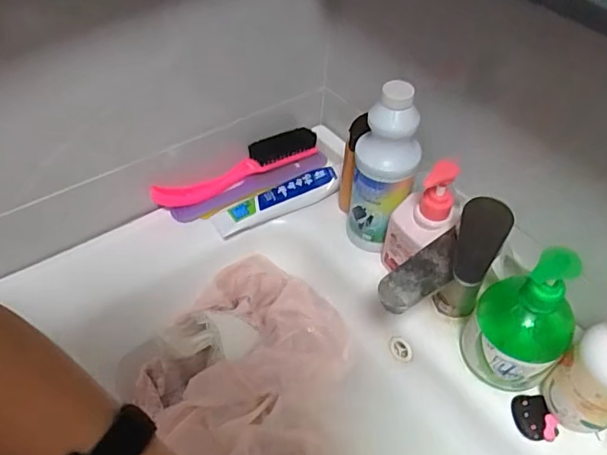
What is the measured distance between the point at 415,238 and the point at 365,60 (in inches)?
8.50

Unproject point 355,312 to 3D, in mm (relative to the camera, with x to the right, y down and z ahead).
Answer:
(59, 97, 589)

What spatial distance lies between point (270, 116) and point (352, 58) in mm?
134

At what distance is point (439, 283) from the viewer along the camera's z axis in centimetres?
44.1

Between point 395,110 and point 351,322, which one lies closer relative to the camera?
point 395,110

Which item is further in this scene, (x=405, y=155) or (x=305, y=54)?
(x=305, y=54)

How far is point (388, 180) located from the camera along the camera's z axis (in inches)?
20.16

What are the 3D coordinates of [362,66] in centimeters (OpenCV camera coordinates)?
(6.7, -18.5, 59.9)

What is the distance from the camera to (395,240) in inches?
21.09

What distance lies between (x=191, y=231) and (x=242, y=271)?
76 millimetres

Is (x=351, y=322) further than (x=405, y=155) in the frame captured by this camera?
Yes

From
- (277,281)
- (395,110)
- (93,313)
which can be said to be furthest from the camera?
(277,281)

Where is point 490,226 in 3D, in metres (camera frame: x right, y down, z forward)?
(0.158, -0.001, 0.440)

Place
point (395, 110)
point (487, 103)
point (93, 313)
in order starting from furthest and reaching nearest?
1. point (93, 313)
2. point (487, 103)
3. point (395, 110)

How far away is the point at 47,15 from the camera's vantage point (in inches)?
16.69

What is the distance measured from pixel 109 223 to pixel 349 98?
0.323 m

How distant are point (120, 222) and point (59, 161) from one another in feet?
0.347

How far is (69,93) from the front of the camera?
1.563 ft

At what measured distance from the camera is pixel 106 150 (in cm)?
52.8

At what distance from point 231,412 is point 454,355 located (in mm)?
232

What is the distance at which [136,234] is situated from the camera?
0.597 metres

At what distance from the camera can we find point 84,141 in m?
0.514

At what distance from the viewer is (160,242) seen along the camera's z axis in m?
0.603
